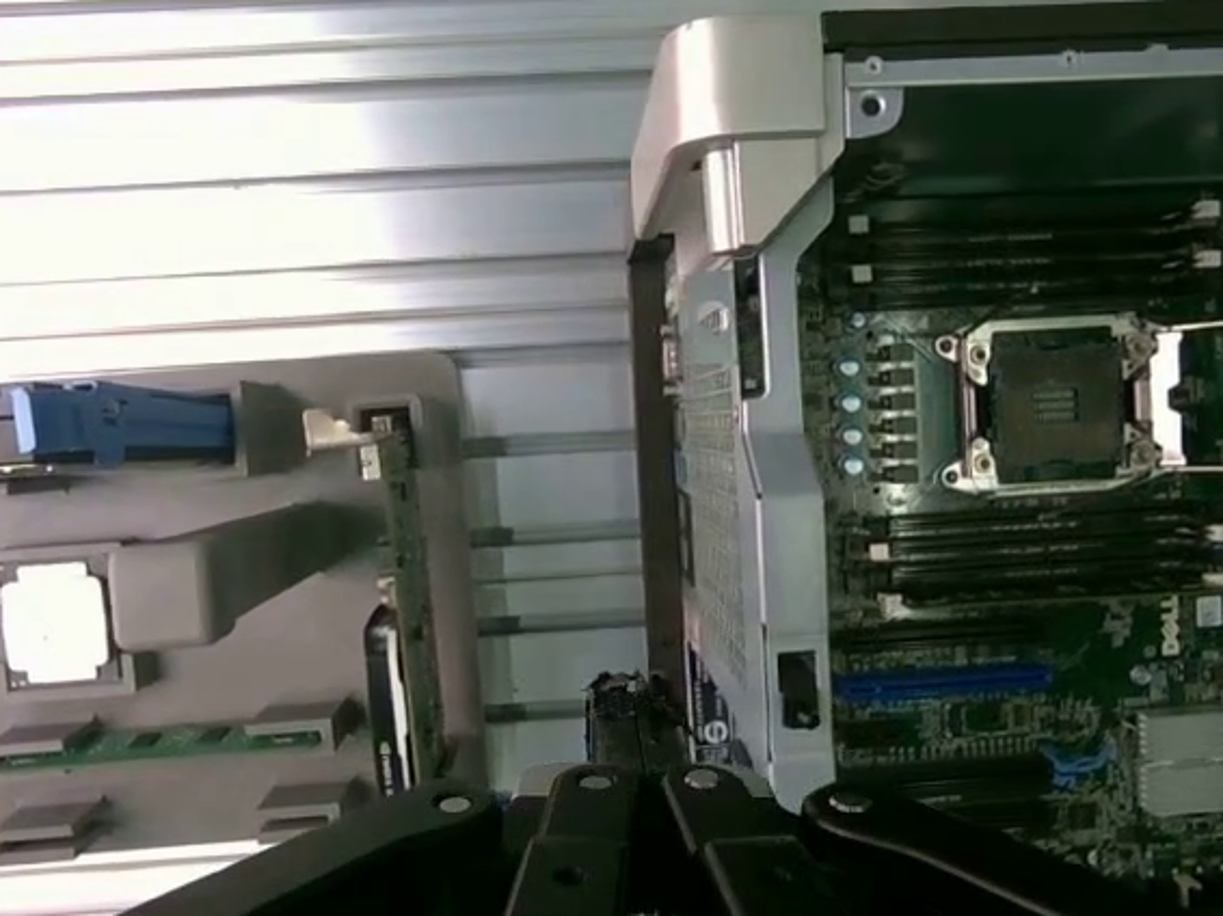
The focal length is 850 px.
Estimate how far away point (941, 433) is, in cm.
36.3
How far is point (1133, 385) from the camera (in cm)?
36.1
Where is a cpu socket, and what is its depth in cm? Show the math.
Position in the image: (1064, 394)
Edges: (961, 410), (1166, 400)
Apparent size = √((1166 - 961)² + (410 - 400)²) = 205 px
Real size ≈ 8.8 cm
Depth = focal length · real size / apparent size = 850 · 8.8 / 205 = 36.5 cm
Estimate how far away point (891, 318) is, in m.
0.361
